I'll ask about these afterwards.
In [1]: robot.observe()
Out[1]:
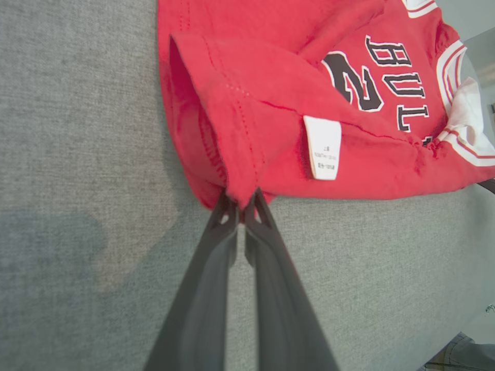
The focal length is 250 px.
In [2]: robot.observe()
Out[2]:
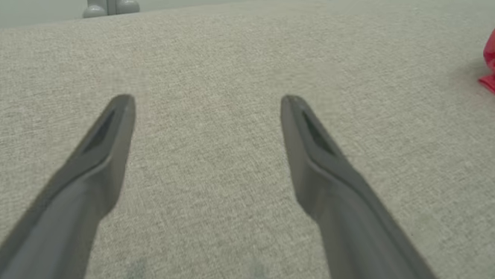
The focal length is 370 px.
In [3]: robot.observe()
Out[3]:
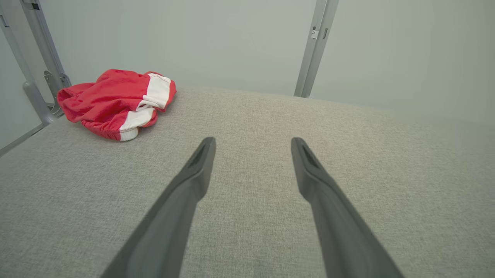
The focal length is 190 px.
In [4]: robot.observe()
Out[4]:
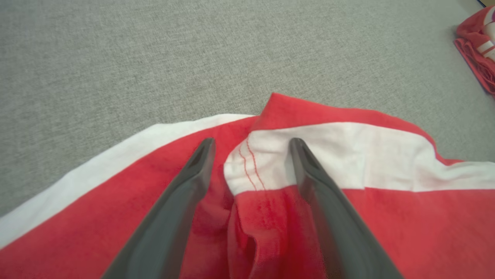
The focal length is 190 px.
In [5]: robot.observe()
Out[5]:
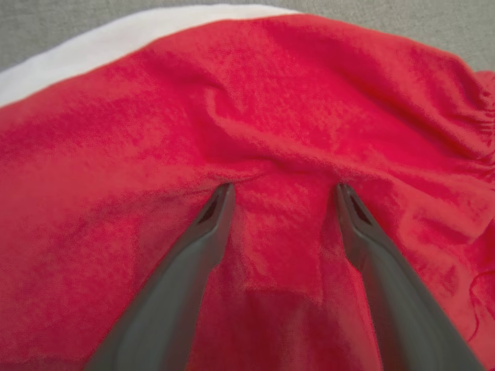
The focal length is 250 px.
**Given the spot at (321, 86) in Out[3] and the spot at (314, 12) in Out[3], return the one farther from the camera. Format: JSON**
{"estimate": "spot at (321, 86) in Out[3]"}

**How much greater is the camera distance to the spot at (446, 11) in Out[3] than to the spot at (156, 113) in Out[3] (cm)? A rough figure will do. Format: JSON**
{"estimate_cm": 27}

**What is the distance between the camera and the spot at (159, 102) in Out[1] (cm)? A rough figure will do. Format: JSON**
{"estimate_cm": 12}

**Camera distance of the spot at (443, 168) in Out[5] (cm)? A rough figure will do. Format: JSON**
{"estimate_cm": 11}

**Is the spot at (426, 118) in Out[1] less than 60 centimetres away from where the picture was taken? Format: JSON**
{"estimate": true}

